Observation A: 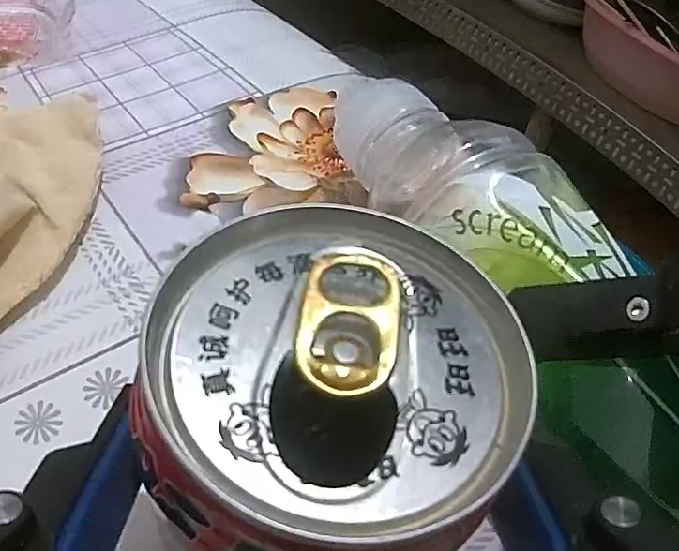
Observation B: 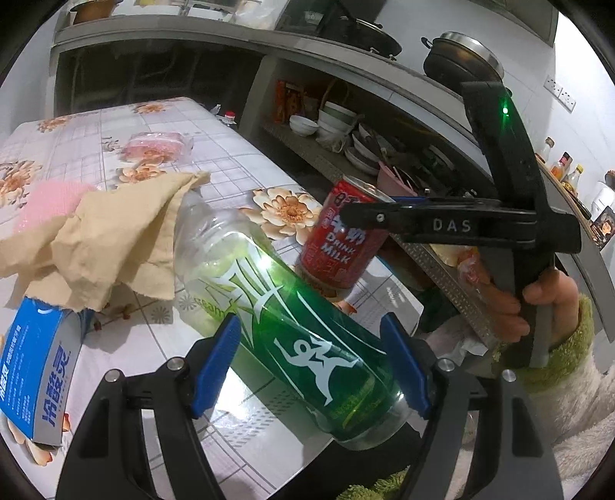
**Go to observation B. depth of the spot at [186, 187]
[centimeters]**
17 cm

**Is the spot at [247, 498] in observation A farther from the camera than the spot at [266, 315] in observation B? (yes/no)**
no

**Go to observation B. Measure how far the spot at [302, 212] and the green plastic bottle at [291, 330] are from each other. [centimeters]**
21 cm

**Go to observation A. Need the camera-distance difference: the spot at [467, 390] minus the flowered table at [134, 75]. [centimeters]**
-20 cm

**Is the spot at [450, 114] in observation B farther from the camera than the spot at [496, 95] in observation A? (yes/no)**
no

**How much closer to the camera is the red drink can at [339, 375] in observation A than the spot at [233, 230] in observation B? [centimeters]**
7 cm

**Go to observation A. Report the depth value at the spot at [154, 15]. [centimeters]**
33 cm

